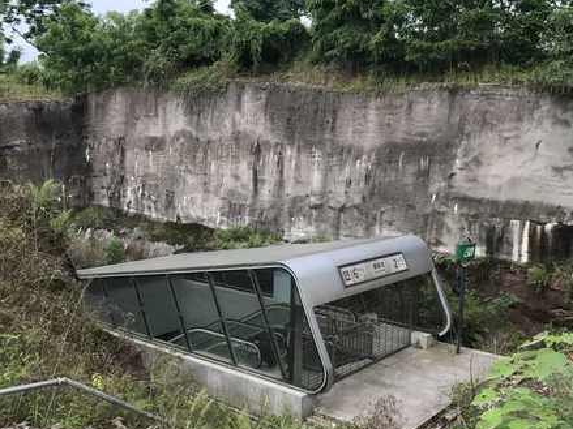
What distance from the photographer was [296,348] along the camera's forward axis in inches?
256

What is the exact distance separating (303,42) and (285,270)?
30.9 ft

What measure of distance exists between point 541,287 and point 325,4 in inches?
323

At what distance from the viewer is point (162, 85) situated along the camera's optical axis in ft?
52.6

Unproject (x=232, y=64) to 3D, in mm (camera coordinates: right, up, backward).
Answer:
(-1533, 4321, -14919)

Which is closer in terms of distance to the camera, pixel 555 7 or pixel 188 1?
pixel 555 7

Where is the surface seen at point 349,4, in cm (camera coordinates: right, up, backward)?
(146, 486, -1191)

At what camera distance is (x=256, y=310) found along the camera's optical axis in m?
6.76

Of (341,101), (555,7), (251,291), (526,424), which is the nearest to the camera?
(526,424)

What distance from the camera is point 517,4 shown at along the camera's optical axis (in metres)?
9.77

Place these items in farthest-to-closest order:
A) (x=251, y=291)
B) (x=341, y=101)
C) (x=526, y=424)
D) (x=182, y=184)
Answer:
(x=182, y=184) > (x=341, y=101) > (x=251, y=291) > (x=526, y=424)

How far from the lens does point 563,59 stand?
345 inches

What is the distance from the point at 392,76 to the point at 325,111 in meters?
1.78

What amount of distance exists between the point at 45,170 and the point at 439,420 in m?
15.6

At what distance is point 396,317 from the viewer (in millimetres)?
7978

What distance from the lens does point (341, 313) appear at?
23.2 ft

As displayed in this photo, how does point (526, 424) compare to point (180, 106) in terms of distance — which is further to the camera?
point (180, 106)

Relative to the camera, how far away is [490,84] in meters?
9.90

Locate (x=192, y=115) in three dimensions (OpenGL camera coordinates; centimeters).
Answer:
(-275, 291, -1521)

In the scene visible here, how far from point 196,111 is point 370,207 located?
21.0 ft

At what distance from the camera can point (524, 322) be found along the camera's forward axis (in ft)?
29.4

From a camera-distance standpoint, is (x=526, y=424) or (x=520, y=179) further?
(x=520, y=179)

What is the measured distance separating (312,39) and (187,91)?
420 centimetres
